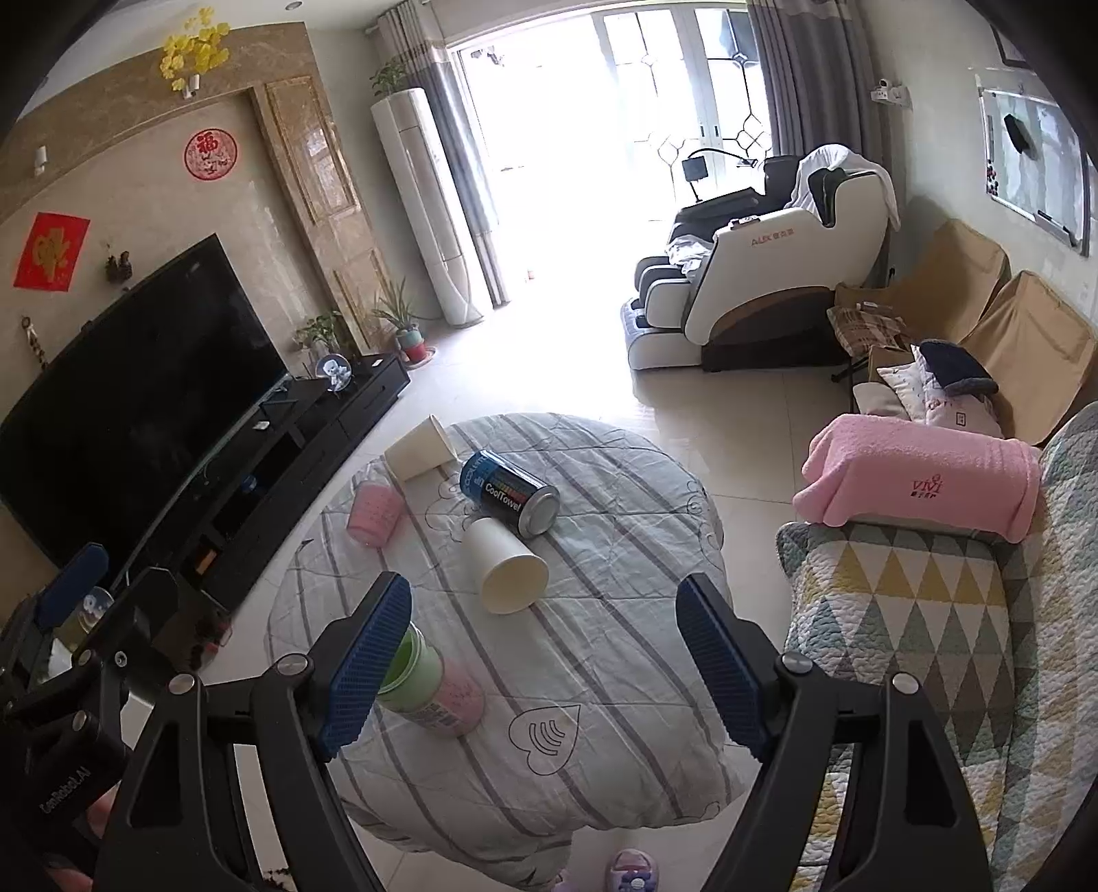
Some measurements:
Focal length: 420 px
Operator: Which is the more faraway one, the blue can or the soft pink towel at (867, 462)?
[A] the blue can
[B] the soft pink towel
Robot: B
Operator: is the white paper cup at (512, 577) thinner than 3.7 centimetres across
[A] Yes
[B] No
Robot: B
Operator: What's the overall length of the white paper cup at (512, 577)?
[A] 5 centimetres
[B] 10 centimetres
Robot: B
